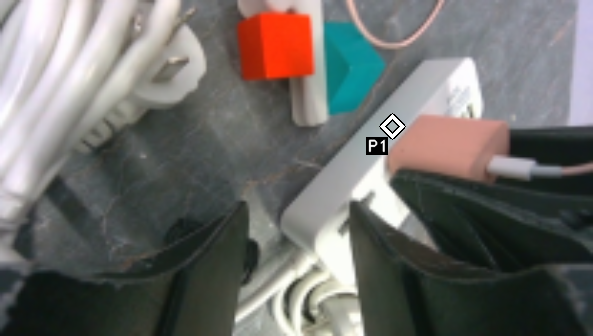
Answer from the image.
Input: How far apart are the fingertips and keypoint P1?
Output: Approx. 2.9in
